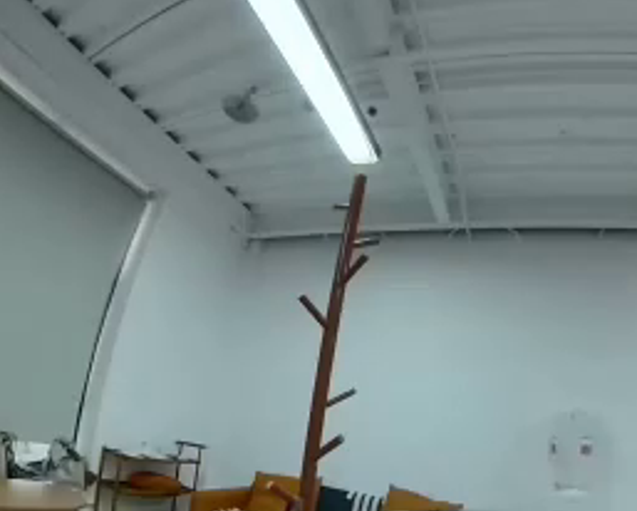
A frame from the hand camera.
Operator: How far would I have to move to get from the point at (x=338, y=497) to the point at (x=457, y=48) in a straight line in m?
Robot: Approximately 2.75 meters
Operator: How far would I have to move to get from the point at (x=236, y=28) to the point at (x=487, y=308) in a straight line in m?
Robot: Approximately 2.30 meters
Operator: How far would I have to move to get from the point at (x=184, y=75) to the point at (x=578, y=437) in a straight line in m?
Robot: Approximately 3.22 meters
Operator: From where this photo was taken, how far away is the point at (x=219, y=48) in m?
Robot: Approximately 2.13 meters
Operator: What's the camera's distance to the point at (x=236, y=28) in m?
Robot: Approximately 1.98 meters
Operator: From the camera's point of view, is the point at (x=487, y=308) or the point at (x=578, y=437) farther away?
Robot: The point at (x=487, y=308)
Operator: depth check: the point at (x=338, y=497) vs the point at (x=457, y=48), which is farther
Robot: The point at (x=338, y=497)
